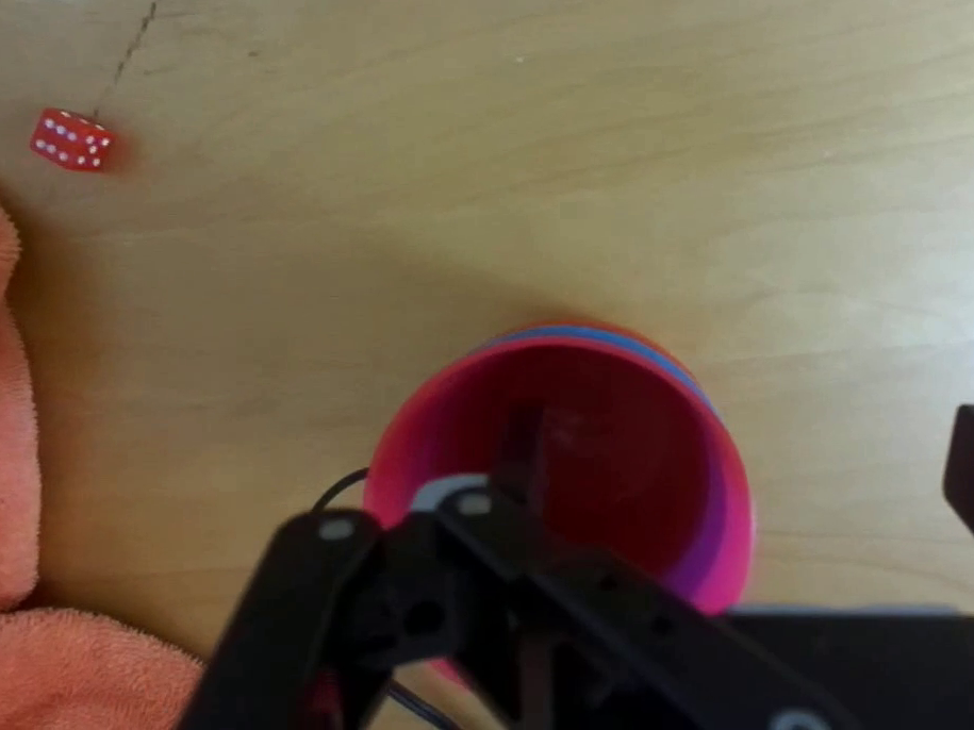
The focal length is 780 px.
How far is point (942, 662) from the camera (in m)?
0.088
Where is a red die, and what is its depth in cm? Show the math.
Position in the image: (72, 139)
Edge pixels: (61, 168), (82, 116)
Size in the image = √((82 - 61)² + (168 - 116)²) = 56 px
Real size ≈ 1.8 cm
Distance = focal length · real size / size in the image = 780 · 1.8 / 56 = 25.1 cm
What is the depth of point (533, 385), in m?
0.268
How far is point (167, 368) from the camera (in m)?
0.277
